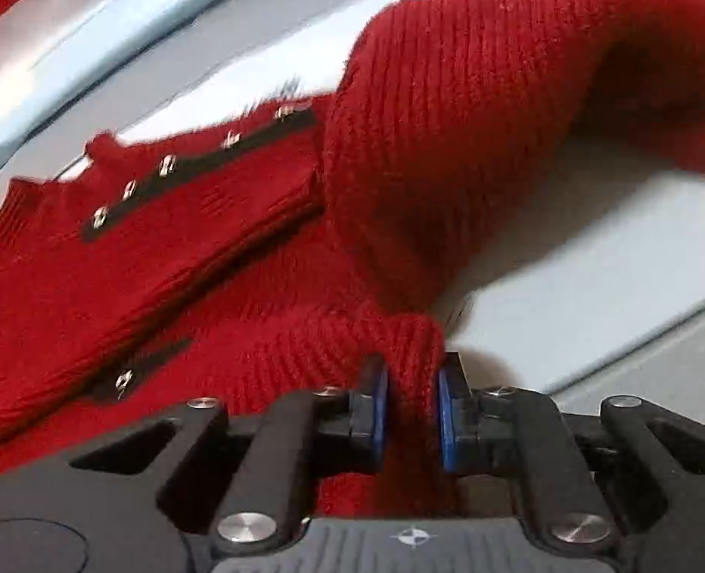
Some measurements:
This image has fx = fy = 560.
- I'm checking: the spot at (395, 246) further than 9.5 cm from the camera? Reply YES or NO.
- YES.
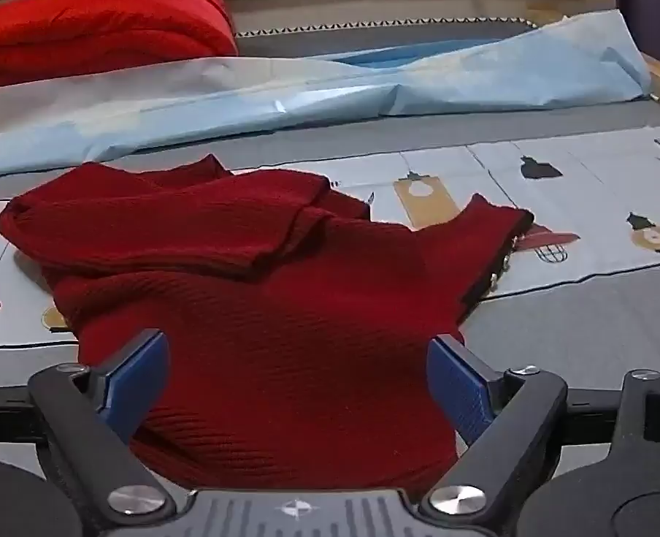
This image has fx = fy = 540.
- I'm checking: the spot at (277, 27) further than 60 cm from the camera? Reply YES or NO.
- YES.
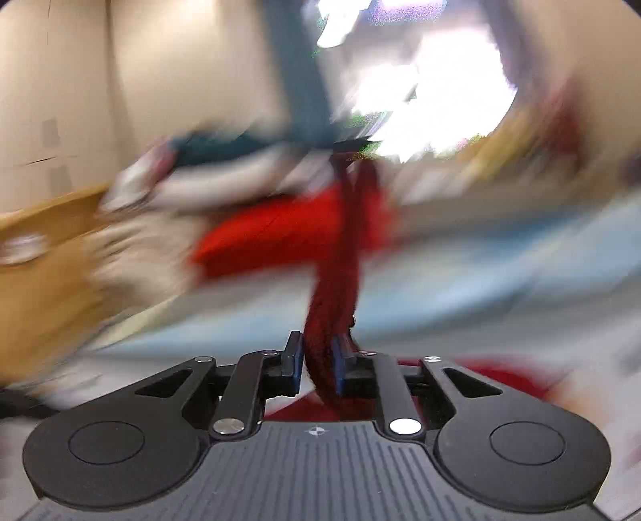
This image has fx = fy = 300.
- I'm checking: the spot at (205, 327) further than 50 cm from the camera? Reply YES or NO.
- YES.
